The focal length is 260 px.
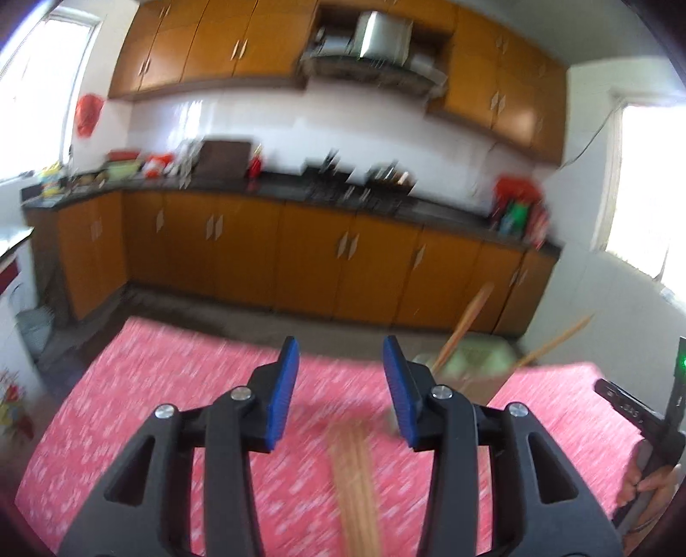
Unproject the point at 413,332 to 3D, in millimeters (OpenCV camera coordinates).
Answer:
(492, 356, 1727)

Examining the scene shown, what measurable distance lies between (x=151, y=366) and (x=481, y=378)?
1.547 feet

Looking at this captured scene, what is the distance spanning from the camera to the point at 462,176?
5.898ft

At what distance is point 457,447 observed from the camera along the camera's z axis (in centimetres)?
5.4

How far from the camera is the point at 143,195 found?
1238 mm

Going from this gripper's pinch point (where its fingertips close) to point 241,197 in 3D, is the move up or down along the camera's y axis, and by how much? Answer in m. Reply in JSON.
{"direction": "up", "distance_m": 0.476}

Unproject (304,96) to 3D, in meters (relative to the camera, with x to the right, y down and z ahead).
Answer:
(-0.266, -1.322, 1.550)

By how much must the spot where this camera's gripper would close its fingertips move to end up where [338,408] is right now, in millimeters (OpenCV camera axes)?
(-4, 154, 224)

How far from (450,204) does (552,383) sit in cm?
170.0

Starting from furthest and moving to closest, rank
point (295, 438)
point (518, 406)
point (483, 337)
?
point (483, 337)
point (295, 438)
point (518, 406)

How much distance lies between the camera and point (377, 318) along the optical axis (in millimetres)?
1627

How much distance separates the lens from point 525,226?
5.547 feet

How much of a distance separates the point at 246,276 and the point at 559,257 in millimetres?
2183

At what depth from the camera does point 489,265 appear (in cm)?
148.9

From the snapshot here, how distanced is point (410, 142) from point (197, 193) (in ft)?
4.86

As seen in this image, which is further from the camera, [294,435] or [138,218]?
[138,218]

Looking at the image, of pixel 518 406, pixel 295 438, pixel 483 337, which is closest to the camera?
pixel 518 406

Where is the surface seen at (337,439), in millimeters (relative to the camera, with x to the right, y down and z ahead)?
(-5, 212, 304)

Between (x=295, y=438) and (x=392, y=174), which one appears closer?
(x=295, y=438)

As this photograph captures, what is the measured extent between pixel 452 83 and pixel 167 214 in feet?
6.34

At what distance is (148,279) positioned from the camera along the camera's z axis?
1.48 m

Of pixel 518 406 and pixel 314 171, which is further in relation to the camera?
pixel 314 171

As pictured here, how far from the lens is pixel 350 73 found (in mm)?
1296

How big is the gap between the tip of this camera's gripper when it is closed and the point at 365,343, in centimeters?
147.2

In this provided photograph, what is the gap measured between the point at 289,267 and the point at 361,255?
0.41 m

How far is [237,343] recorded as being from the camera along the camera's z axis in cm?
132.6

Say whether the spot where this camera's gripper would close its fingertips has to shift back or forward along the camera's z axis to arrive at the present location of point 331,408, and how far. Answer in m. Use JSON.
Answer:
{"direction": "forward", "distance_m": 0.223}
